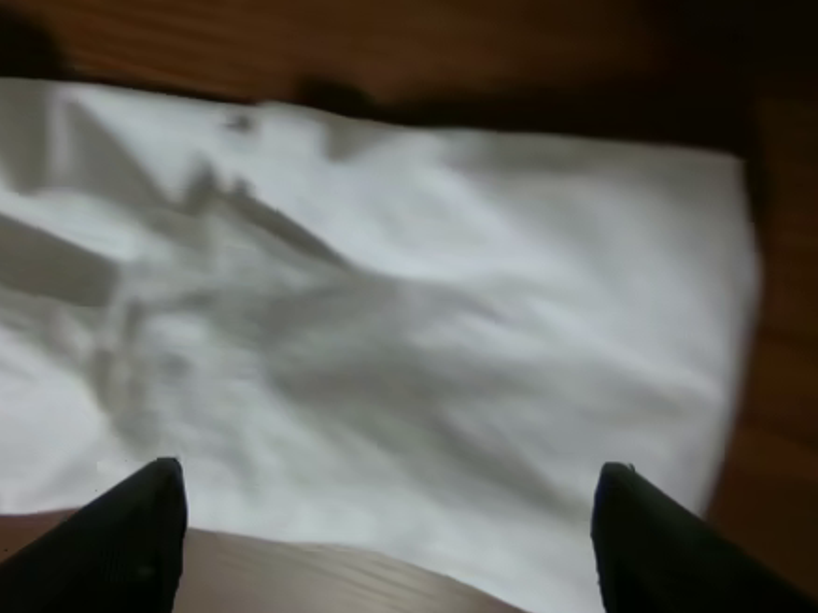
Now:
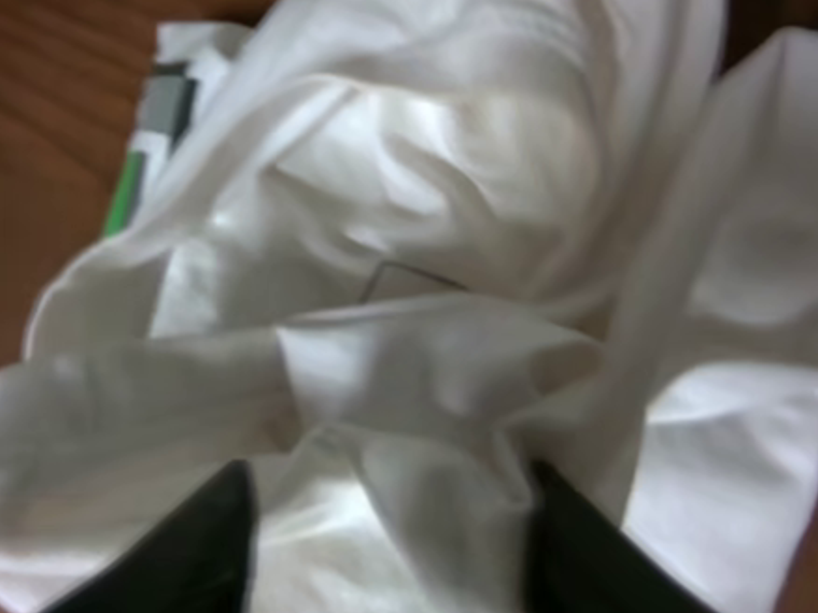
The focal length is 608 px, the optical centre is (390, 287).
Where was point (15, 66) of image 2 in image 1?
out of view
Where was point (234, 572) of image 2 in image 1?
on the gripper
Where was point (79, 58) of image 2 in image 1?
out of view
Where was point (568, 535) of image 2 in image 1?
on the gripper
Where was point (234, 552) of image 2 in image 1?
on the gripper
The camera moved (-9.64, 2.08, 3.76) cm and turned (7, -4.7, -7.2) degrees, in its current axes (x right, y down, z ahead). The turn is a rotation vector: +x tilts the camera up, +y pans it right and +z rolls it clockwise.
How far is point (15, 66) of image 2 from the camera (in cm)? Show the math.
In image 1: out of view, so can't triangulate
Depth ≈ 25.5 cm
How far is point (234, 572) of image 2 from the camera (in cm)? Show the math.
In image 1: it moves with the camera, so can't triangulate
Depth ≈ 8.2 cm
